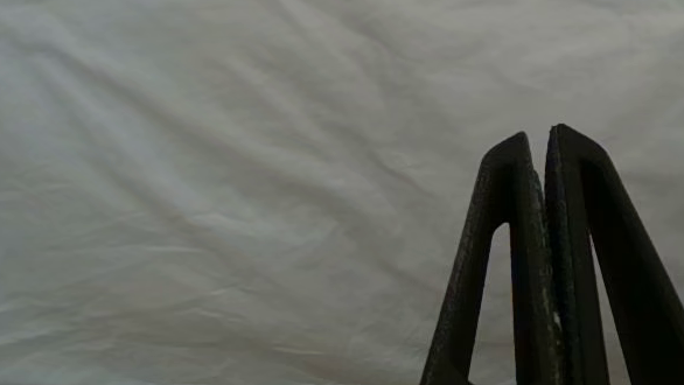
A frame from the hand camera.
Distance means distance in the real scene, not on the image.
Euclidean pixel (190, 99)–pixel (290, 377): 263 mm.
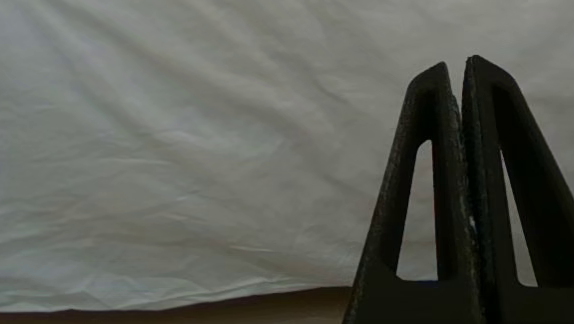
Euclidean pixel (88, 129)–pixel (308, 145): 188 mm.
